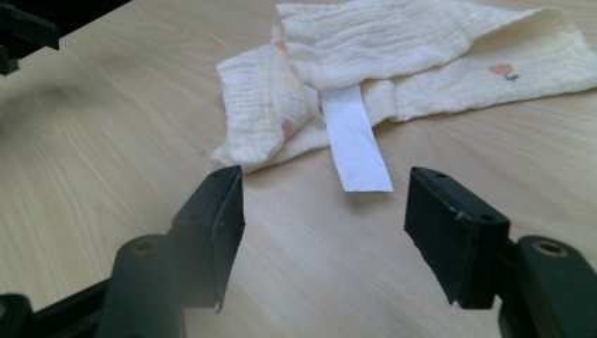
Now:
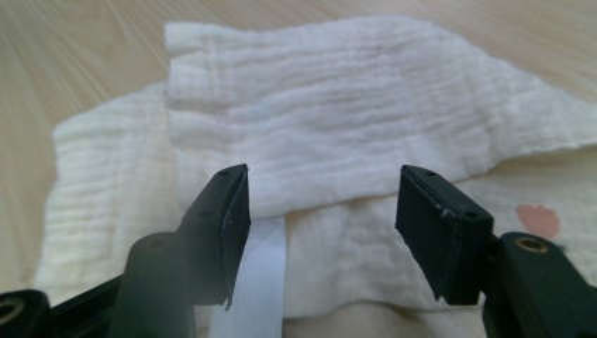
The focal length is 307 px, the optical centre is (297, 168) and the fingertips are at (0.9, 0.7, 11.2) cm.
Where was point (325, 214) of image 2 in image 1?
[381, 84]
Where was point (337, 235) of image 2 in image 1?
[390, 94]
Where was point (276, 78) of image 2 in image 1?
[340, 23]
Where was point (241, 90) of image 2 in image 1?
[321, 32]
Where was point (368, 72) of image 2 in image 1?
[389, 17]
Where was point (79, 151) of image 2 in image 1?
[233, 74]
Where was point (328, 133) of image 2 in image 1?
[374, 47]
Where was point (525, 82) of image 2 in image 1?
[478, 6]
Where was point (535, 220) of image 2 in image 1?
[500, 70]
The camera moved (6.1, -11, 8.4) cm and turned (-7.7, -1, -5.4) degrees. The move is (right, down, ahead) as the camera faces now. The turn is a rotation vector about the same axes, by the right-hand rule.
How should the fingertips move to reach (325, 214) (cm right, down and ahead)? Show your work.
In image 1: (381, 84)
Lens distortion: small
Corrected for the turn = (381, 84) rotated by (7.7, 1, 5.4) degrees = (401, 46)
Parallax in y = 46 - 214 = -168 px
Pixels from centre = 46 - 168 = -122 px
Depth = (focal length · move down - pixels from centre · move ahead) / parallax = (307 · (-11) - (-122) · 8.4) / (-168) = (-3377 - (-1024.8)) / (-168) = -2352.2 / (-168) = 14.0 cm
Right of the camera = (x - centre x) · depth / focal length = (325 - 297) · 14.0 / 307 = 1.3 cm
Down from the camera = (y - centre y) · depth / focal length = (214 - 168) · 14.0 / 307 = 2.1 cm
Offset = (right, down, depth) - fingertips = (1.3, 2.1, 14.0) - (0.9, 0.7, 11.2) = (0.4, 1.4, 2.8) cm
Between the fingers? no
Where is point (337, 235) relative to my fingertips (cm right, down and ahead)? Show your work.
In image 1: (390, 94)
Lens distortion: small
Corrected for the turn = (390, 94) rotated by (7.7, 1, 5.4) degrees = (409, 58)
Parallax in y = 58 - 235 = -177 px
Pixels from centre = 58 - 168 = -110 px
Depth = (focal length · move down - pixels from centre · move ahead) / parallax = (307 · (-11) - (-110) · 8.4) / (-177) = (-3377 - (-924)) / (-177) = -2453 / (-177) = 13.9 cm
Right of the camera = (x - centre x) · depth / focal length = (337 - 297) · 13.9 / 307 = 1.8 cm
Down from the camera = (y - centre y) · depth / focal length = (235 - 168) · 13.9 / 307 = 3.0 cm
Offset = (right, down, depth) - fingertips = (1.8, 3.0, 13.9) - (0.9, 0.7, 11.2) = (0.9, 2.3, 2.7) cm
Between the fingers? no
